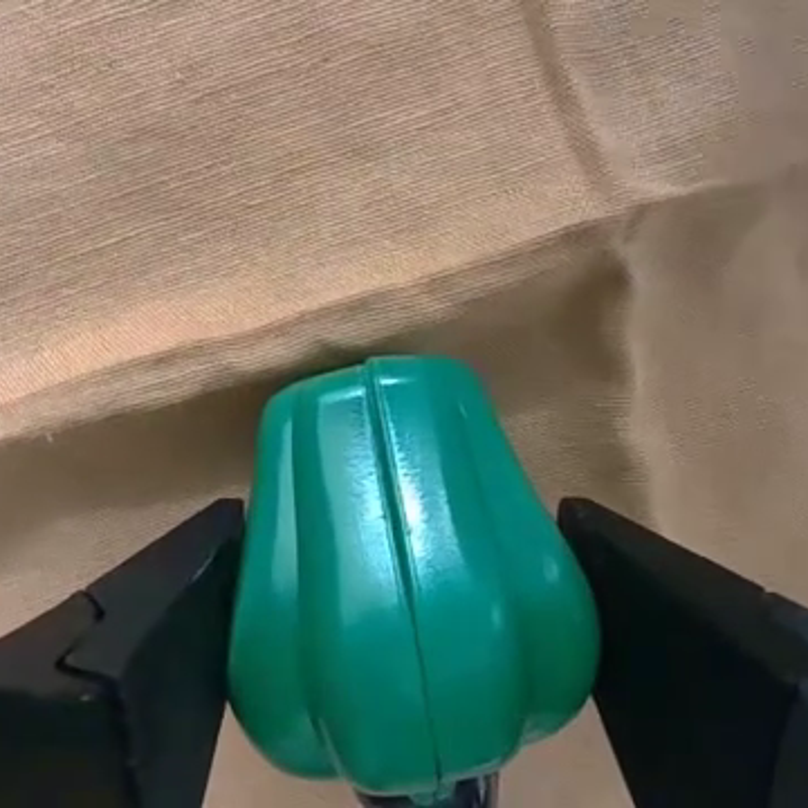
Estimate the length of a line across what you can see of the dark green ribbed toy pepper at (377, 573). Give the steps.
Actual span: about 4.3 cm
Edge pixels: (242, 555), (594, 603)
Apparent span = sqrt((594 - 242)^2 + (603 - 555)^2) = 355 px
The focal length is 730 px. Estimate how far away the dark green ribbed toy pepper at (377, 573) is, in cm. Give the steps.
Distance = focal length * actual span / apparent span = 730 * 4.3 / 355 = 8.8 cm
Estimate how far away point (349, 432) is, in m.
0.090
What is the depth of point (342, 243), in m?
0.107
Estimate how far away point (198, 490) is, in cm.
11.5
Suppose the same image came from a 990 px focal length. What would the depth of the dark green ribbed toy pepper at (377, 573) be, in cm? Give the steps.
Distance = focal length * actual span / apparent span = 990 * 4.3 / 355 = 12.0 cm
